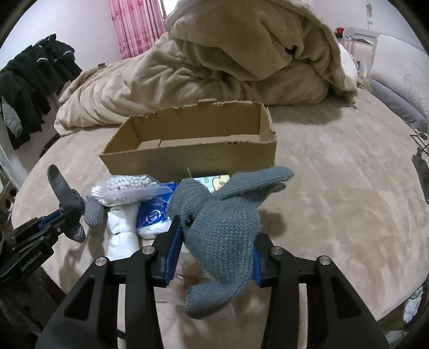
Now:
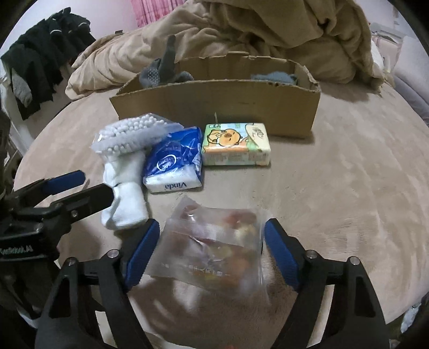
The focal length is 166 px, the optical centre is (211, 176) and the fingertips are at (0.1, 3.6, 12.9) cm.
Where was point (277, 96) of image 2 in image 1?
[237, 151]
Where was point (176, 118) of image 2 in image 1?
[157, 174]
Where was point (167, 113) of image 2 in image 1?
[150, 171]
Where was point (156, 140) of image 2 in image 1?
[148, 197]
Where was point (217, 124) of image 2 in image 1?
[190, 179]
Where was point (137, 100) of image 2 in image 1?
[122, 158]
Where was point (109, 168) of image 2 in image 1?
[111, 216]
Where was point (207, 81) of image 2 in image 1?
[177, 145]
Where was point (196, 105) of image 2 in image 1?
[171, 164]
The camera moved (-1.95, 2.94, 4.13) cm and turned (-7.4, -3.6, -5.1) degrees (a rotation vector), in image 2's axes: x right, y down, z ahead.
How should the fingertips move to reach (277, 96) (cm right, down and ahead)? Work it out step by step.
Match in image 1: (237, 151)
Lens distortion: too large to triangulate
Estimated depth ≈ 13.8 cm
Right of the camera ≈ 6.4 cm
Down from the camera ≈ -7.7 cm
Offset = (right, down, depth) - fingertips = (6.4, -7.7, 13.8) - (0.1, 3.6, 12.9) = (6.3, -11.3, 0.9) cm
Would the fingertips close on that exact spot? no
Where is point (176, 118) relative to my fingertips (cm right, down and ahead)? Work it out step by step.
Match in image 1: (157, 174)
Lens distortion: too large to triangulate
Estimated depth ≈ 18.5 cm
Right of the camera ≈ -4.2 cm
Down from the camera ≈ -6.9 cm
Offset = (right, down, depth) - fingertips = (-4.2, -6.9, 18.5) - (0.1, 3.6, 12.9) = (-4.3, -10.5, 5.6) cm
Would the fingertips close on that exact spot? no
